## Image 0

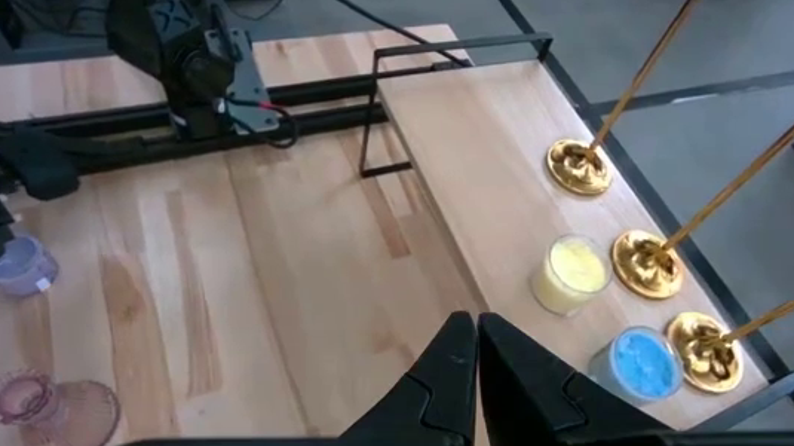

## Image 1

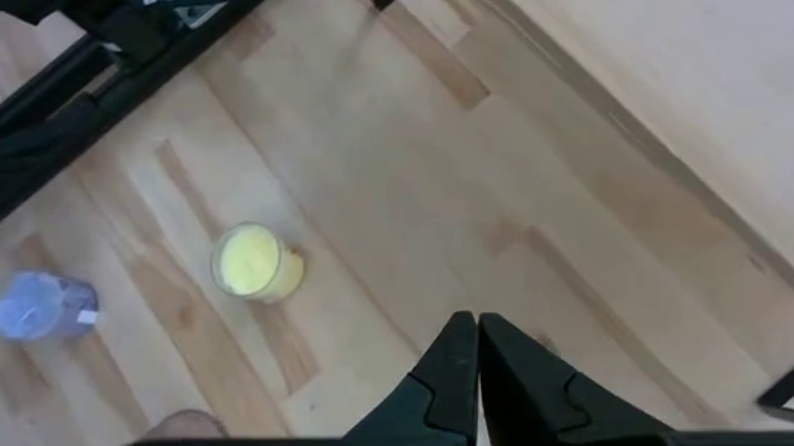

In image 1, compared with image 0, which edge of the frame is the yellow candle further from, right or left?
Right.

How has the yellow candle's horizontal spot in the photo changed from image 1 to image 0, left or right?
Right.

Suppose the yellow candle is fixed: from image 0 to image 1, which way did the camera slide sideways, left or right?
Right.

